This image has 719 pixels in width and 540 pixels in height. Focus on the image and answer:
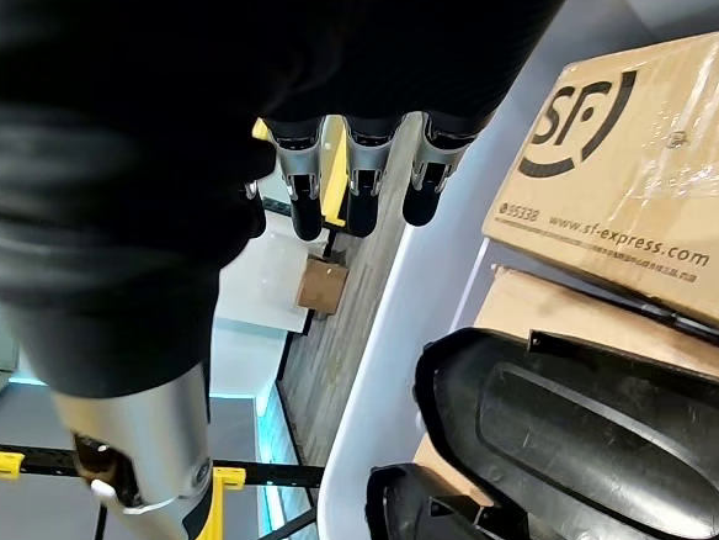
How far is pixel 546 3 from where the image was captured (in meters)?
0.068

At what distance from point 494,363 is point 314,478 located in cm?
55.1

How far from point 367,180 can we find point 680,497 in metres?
0.221

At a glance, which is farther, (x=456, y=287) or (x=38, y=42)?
(x=456, y=287)

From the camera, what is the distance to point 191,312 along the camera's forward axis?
0.202 feet

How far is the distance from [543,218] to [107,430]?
0.274 m

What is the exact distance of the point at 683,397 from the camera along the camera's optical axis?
0.201 m

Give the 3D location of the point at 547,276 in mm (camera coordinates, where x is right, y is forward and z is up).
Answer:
(152, 321, -6)

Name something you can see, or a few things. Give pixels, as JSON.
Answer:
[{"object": "carton", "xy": [660, 191]}]

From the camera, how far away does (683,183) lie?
0.198 m

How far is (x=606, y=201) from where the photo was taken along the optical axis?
0.232 metres

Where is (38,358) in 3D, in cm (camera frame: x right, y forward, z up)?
(-4.8, 5.5, -1.3)

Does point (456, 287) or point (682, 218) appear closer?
point (682, 218)

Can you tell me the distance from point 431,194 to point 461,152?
2.3 cm

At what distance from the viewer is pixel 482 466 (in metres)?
0.295

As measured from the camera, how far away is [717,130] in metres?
0.189

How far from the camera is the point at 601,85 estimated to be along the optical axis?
254 millimetres

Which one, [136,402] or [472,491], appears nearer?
[136,402]
